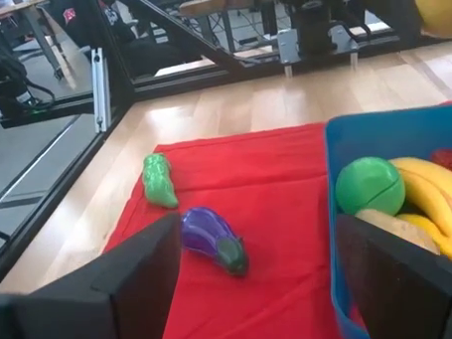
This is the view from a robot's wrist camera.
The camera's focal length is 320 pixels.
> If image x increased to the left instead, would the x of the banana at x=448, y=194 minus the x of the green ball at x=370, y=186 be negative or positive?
negative
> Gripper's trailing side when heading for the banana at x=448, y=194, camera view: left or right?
left
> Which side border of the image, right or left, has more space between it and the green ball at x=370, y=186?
left
